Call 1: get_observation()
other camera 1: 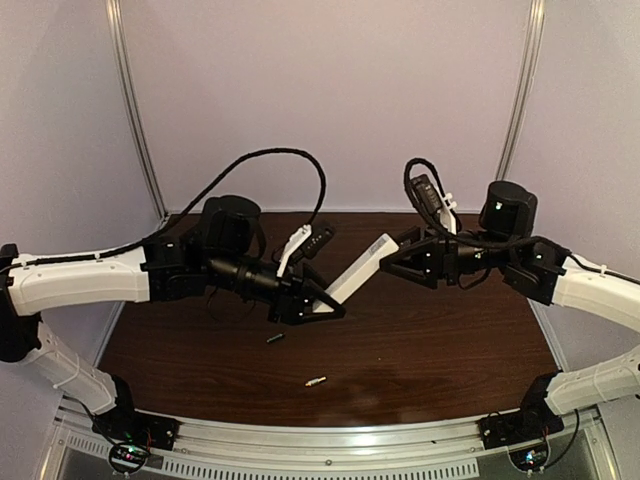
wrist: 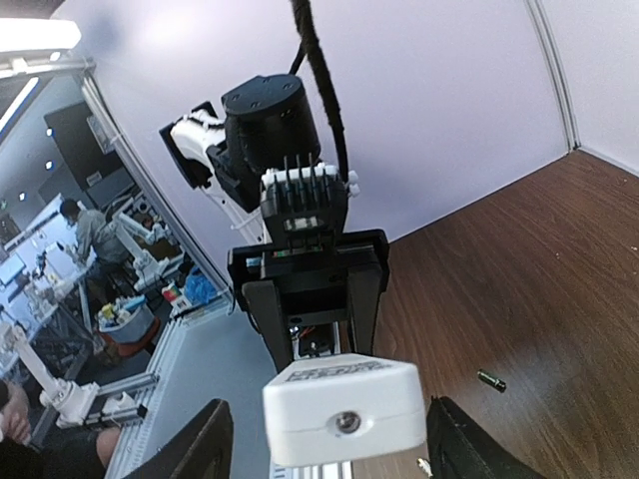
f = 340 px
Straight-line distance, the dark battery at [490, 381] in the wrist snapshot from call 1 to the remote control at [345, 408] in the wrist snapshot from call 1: 40.1 cm.
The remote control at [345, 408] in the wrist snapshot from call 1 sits 6.8 cm from the camera.
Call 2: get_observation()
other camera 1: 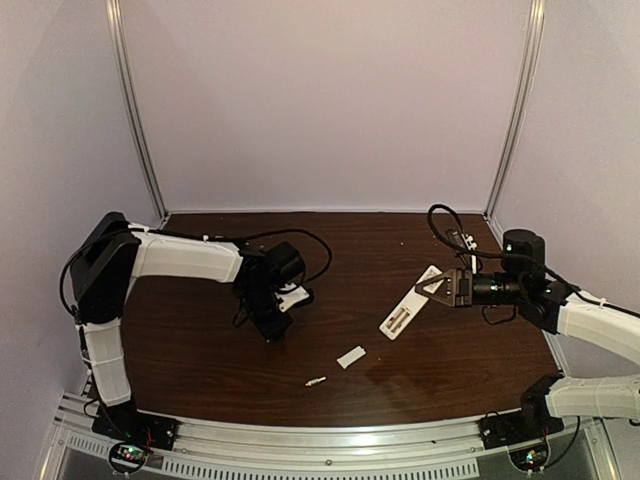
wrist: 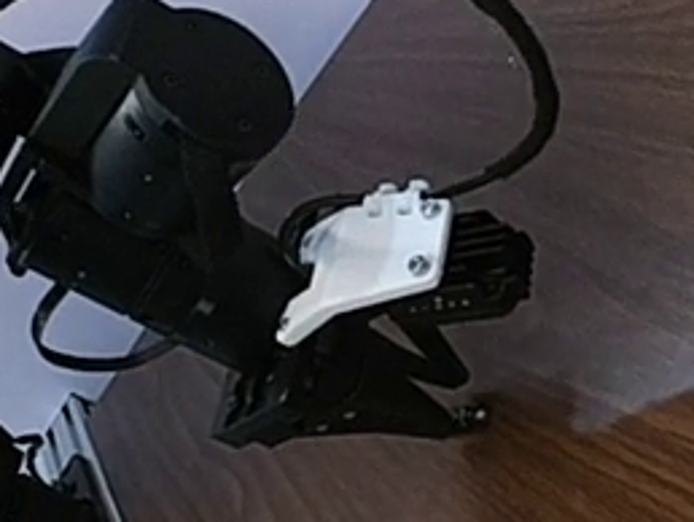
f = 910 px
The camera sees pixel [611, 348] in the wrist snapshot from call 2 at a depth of 37.4 cm.
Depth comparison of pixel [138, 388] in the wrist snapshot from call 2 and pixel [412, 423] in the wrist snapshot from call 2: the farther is pixel [138, 388] in the wrist snapshot from call 2.
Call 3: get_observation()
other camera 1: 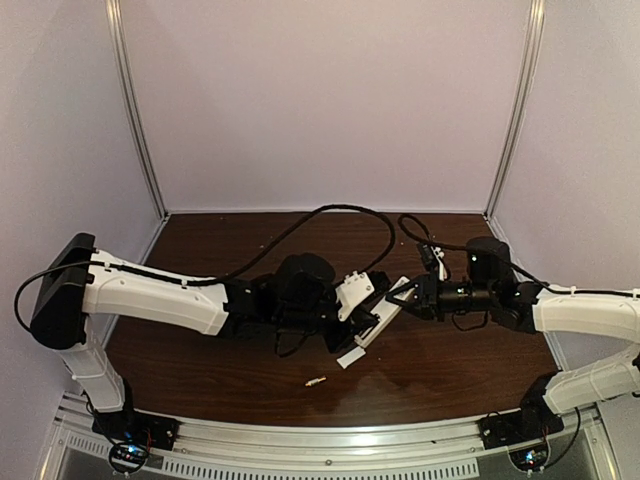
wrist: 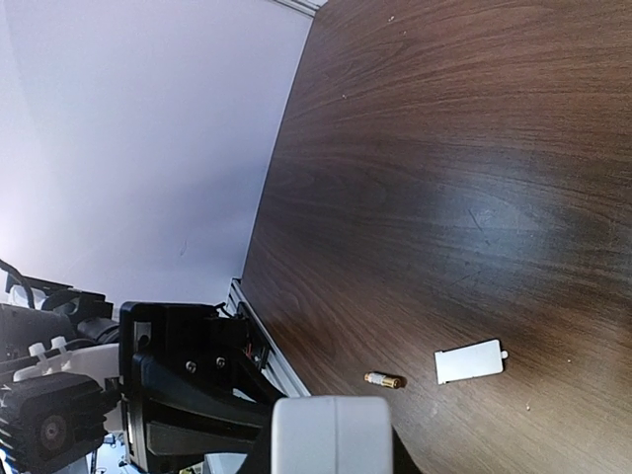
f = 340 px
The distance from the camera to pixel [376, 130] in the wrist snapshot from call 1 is 70.8 cm.
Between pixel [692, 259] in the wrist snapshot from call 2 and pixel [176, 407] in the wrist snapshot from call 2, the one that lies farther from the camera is pixel [176, 407] in the wrist snapshot from call 2.
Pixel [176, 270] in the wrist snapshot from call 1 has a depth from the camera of 126.8 cm.
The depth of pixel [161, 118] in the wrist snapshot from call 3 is 66.1 cm.
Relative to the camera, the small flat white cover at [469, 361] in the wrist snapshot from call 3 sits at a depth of 22.2 cm.
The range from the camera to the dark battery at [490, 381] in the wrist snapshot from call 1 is 37.5 cm.
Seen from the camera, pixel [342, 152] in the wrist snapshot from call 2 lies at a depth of 68.1 cm.
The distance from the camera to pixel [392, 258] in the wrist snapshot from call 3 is 32.6 cm.
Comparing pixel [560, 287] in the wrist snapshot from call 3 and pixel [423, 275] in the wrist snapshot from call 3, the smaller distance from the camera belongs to pixel [560, 287] in the wrist snapshot from call 3.
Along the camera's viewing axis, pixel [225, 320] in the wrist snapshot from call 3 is 18.8 cm out.
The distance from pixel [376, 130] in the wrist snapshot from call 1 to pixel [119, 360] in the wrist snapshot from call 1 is 309.8 cm.
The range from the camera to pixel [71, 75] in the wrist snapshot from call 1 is 54.0 cm.
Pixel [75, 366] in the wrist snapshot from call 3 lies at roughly 12.2 cm from the camera.
